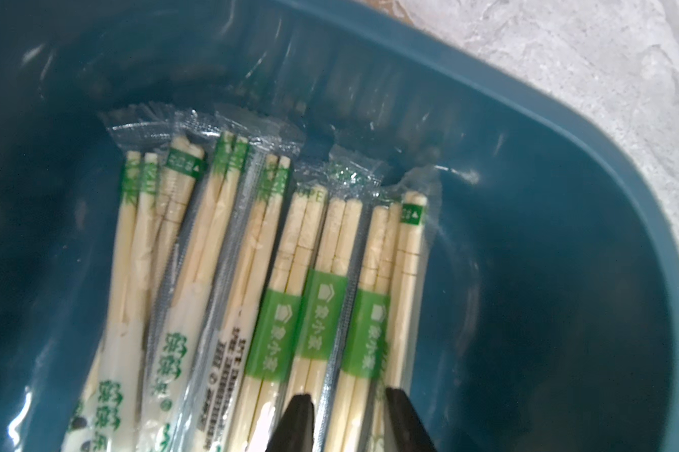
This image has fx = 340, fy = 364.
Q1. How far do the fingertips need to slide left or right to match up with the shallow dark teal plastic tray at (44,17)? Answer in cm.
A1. left: 5.5

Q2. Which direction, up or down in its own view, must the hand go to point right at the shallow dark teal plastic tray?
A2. up

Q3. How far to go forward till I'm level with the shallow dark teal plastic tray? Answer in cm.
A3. 0.8

